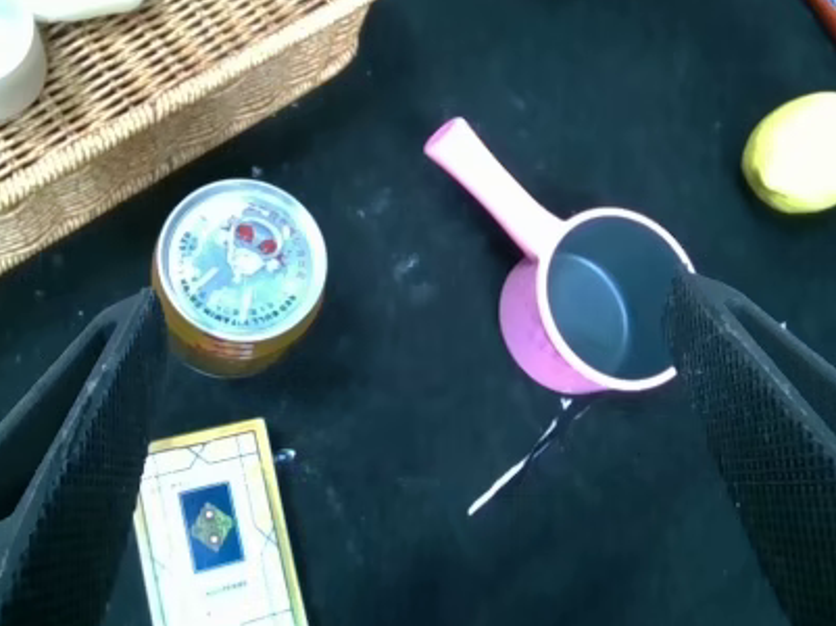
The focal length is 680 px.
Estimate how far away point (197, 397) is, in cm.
30.8
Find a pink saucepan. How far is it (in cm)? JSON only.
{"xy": [584, 299], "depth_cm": 36.3}
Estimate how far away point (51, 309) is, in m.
0.30
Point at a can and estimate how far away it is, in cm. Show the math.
Location: (240, 247)
Edge pixels: (153, 278), (324, 278)
Apparent span = 324 − 153 = 171 px
Real span ≈ 6.0 cm
Distance = focal length × real span ÷ apparent span = 680 × 6.0 ÷ 171 = 23.9 cm
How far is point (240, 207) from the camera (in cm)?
24.2
